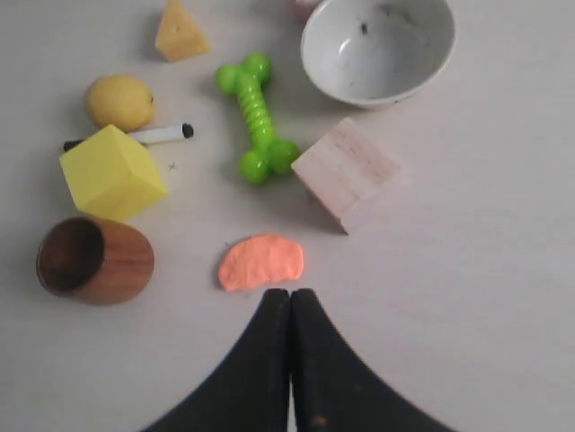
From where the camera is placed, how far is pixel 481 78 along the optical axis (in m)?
0.391

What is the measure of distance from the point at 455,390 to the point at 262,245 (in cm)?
18.4

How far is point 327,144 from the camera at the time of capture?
34.5cm

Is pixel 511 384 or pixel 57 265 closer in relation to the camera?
pixel 511 384

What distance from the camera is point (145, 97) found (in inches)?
17.56

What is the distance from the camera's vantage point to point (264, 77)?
438 millimetres

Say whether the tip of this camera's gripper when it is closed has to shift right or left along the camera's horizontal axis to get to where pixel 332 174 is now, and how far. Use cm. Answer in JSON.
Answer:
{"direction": "right", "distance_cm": 3.4}

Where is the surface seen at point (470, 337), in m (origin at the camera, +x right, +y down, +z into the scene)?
(0.136, 0.102, 0.331)

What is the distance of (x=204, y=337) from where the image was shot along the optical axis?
0.387m

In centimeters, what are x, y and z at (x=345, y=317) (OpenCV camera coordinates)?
(4.8, 9.6, 36.0)

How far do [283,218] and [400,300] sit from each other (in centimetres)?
12.2

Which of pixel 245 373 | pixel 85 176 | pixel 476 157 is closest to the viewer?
pixel 245 373

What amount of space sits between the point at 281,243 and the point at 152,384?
0.545 ft

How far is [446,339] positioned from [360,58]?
25.8 cm

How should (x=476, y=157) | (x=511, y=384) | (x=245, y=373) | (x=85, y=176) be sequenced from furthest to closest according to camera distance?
(x=85, y=176), (x=476, y=157), (x=511, y=384), (x=245, y=373)

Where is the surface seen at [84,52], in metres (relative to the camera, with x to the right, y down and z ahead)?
(-0.242, -0.176, 0.538)

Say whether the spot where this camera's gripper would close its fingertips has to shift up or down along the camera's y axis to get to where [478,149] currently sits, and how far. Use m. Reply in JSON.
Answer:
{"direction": "up", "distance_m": 0.075}

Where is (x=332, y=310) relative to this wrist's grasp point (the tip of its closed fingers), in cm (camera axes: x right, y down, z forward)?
(3.7, 5.7, 24.4)

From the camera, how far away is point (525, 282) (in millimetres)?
332

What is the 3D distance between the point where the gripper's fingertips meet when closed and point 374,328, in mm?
250

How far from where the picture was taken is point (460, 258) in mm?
350

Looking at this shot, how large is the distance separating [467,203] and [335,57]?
0.180m

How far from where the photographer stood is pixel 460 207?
0.361 m

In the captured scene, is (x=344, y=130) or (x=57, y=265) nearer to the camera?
(x=344, y=130)

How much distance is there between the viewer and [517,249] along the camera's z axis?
1.118ft

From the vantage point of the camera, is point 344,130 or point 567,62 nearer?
point 344,130
